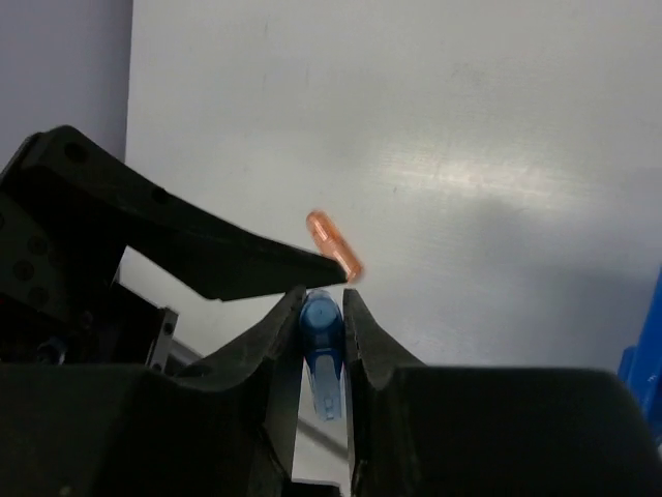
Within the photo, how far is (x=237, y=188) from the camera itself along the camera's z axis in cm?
50.6

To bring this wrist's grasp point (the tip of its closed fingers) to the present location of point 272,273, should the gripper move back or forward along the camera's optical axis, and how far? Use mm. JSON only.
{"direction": "forward", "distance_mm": 30}

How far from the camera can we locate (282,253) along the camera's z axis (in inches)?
6.65

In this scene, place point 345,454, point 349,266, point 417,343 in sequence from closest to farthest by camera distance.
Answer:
1. point 417,343
2. point 349,266
3. point 345,454

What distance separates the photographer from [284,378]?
0.089m

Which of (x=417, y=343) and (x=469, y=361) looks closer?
(x=469, y=361)

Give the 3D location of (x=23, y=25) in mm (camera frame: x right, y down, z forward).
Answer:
(-444, -308, 564)

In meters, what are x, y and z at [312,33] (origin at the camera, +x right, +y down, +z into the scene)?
(-0.029, -0.222, 0.423)

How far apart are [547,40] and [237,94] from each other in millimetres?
344

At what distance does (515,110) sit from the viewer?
1.030 feet

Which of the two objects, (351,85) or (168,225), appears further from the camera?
(351,85)

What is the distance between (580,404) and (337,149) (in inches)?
15.64

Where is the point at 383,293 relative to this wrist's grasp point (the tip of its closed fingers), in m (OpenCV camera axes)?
(0.048, 0.027, 0.246)

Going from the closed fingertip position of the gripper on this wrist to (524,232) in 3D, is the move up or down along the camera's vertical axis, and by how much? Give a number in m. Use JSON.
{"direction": "up", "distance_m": 0.029}

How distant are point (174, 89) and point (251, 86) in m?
0.162

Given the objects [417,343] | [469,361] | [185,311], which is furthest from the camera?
[185,311]

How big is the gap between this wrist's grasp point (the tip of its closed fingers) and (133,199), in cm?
8.1

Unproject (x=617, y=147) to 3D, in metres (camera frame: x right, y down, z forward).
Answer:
(0.191, -0.068, 0.278)

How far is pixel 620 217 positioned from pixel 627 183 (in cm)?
2.4

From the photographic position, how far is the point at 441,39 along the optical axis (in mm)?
344

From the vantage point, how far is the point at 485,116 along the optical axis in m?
0.327

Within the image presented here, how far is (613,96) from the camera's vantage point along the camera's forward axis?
277 millimetres

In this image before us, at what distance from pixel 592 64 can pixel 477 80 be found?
0.081 m

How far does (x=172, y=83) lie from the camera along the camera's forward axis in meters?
0.571

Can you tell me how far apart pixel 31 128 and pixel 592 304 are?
741mm

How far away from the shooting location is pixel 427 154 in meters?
0.358

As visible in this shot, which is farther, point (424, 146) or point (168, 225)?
point (424, 146)
